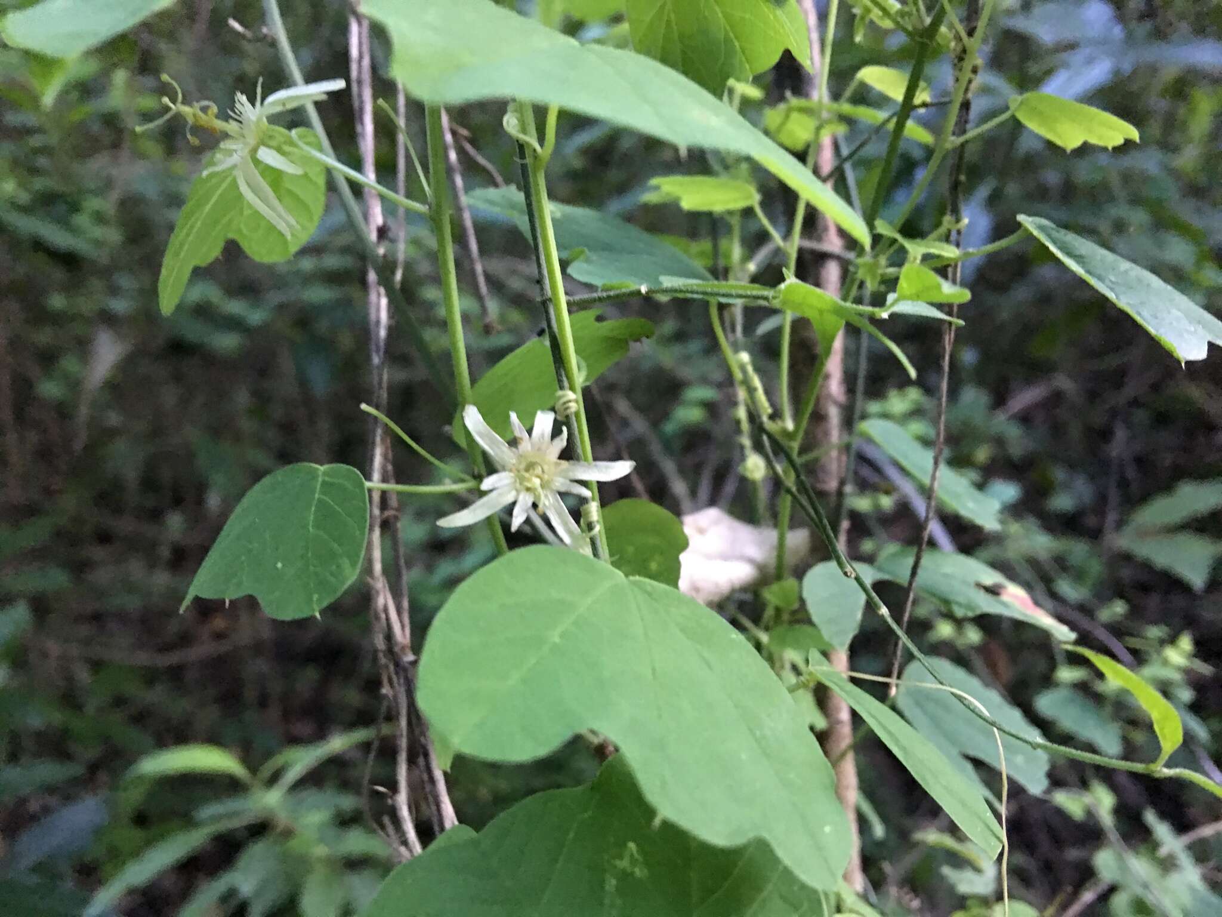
Set the gripper width for the yellow-green young leaf @ (632, 701): how wide is it? Reply in plain English.
The width across the yellow-green young leaf @ (632, 701) works out to 63 mm.
distance camera the lobed leaf @ (241, 218)
Reply in plain English.
The estimated depth of the lobed leaf @ (241, 218) from the camera is 200 mm.
From end to end, how long is the flower petal @ (299, 95)? Reply in plain English.
The length of the flower petal @ (299, 95) is about 15 mm.
Which one is deeper in the image, the white passion flower @ (248, 139) or the yellow-green young leaf @ (632, 701)? Reply in plain English.
In terms of distance to the camera, between the yellow-green young leaf @ (632, 701) and the white passion flower @ (248, 139) the larger belongs to the white passion flower.
Where along the depth axis is the flower petal @ (299, 95), counting from the camera? Reply in plain English.
From where the picture was taken, the flower petal @ (299, 95) is about 159 mm away.
I need the width of the flower petal @ (299, 95). Reply in plain English.
Edge to edge, the flower petal @ (299, 95) spans 4 mm.
Give your best guess for how wide the white passion flower @ (248, 139) is. Reply in plain English.
In reality, the white passion flower @ (248, 139) is 38 mm wide.
